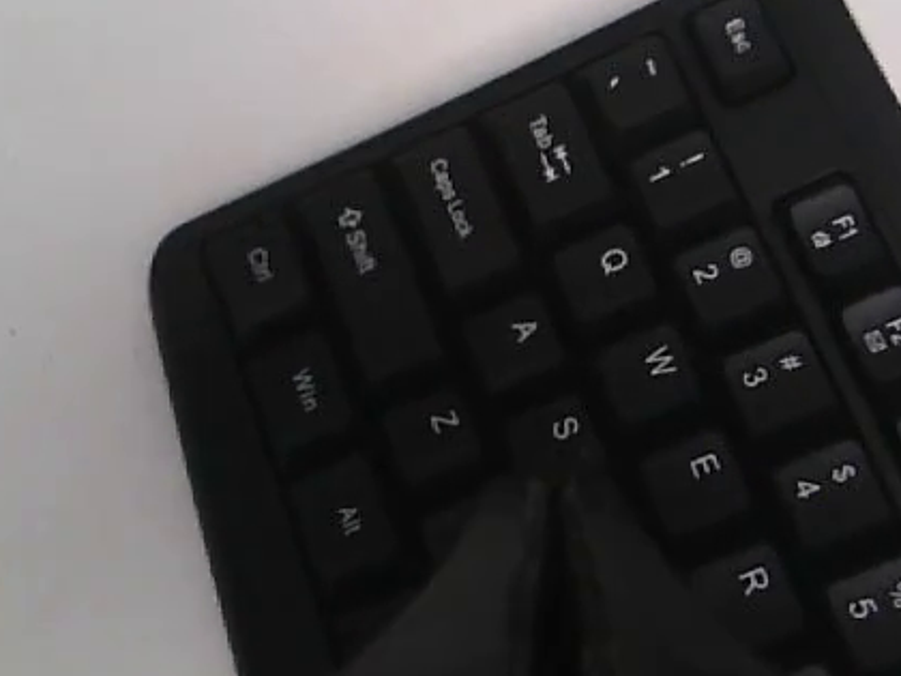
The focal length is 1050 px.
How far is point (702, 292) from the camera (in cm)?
17.6
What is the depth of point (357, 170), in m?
0.194
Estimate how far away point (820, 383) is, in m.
0.169
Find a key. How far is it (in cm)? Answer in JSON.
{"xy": [372, 280], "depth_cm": 18.7}
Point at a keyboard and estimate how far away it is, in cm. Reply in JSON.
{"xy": [676, 256], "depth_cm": 17.9}
